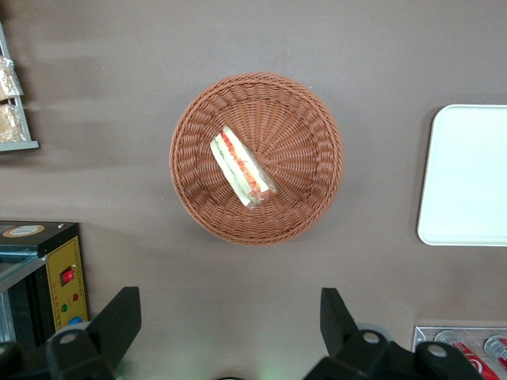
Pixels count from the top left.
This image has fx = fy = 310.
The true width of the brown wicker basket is 29 centimetres.
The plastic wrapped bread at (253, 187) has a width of 5 centimetres.
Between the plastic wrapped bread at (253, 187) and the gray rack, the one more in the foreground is the plastic wrapped bread.
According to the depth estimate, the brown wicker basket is 55 centimetres from the camera.
